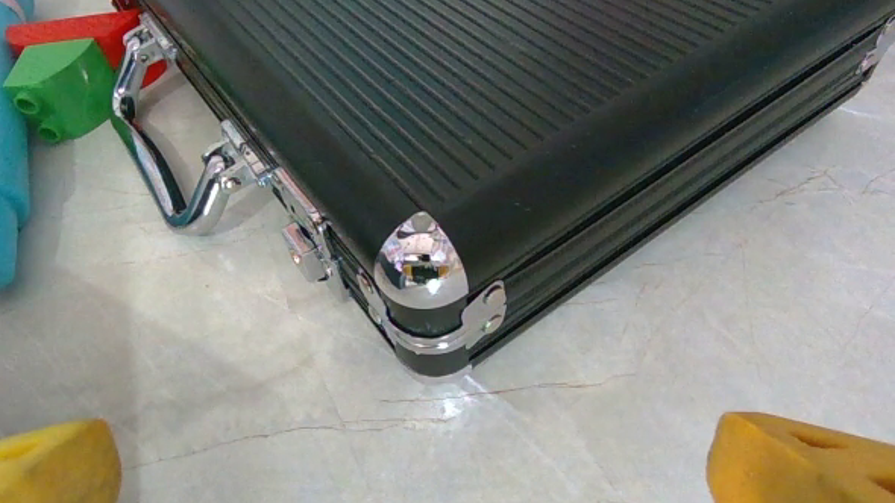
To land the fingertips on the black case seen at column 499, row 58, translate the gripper 2.4 cm to the right, 4.2 cm up and 9.6 cm forward.
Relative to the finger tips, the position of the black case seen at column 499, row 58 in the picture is higher.
